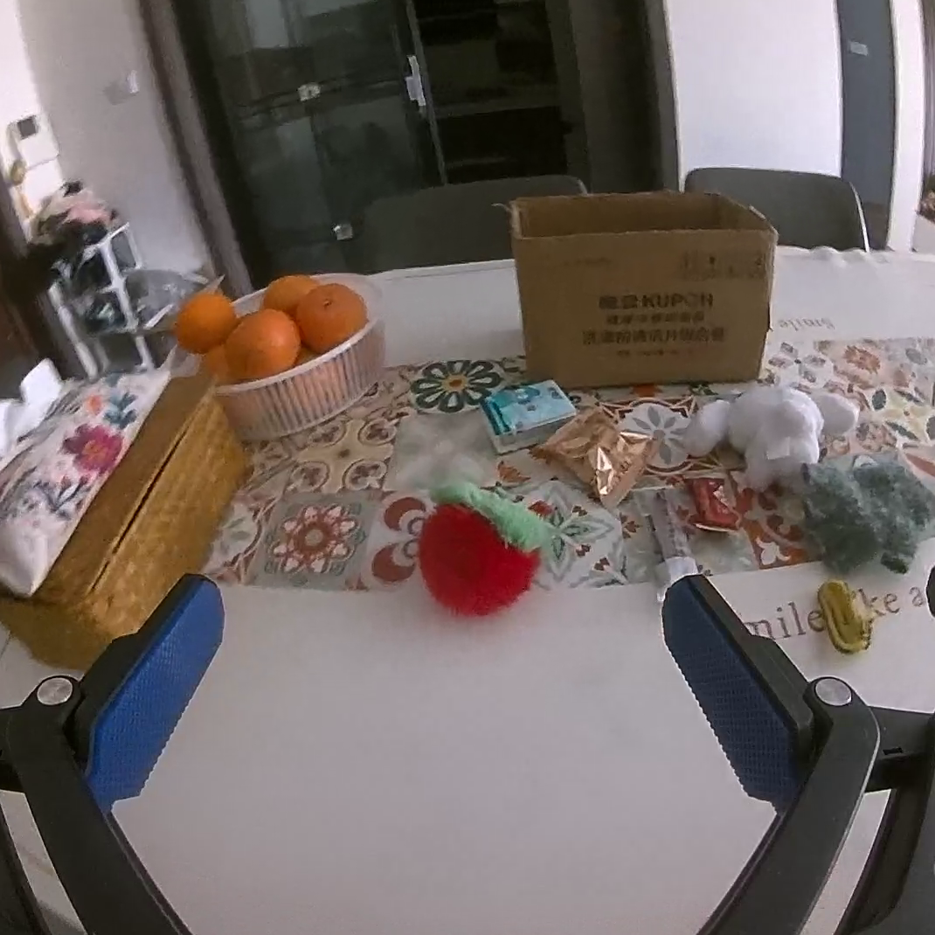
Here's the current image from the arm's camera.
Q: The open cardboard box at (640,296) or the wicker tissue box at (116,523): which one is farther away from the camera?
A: open cardboard box
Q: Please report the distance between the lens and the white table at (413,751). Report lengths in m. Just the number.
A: 0.264
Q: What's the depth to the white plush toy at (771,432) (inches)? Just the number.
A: 13.4
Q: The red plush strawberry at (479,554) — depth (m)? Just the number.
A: 0.306
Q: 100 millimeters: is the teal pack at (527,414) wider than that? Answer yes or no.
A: no
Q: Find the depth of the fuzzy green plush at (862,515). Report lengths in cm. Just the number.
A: 28.1
